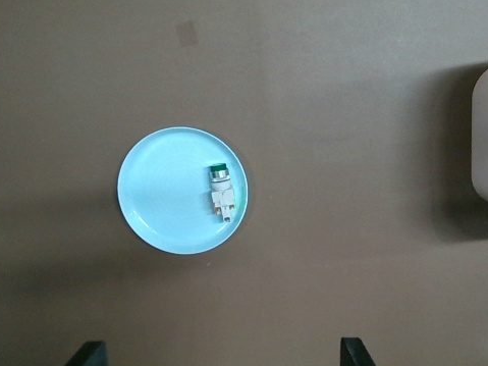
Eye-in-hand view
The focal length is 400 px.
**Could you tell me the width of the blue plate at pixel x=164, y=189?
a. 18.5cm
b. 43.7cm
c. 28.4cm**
a

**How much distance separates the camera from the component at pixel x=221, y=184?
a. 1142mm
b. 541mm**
b

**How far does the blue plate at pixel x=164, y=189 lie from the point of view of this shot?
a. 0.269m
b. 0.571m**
b

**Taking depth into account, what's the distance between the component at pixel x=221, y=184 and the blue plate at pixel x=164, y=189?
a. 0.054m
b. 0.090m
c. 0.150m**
b

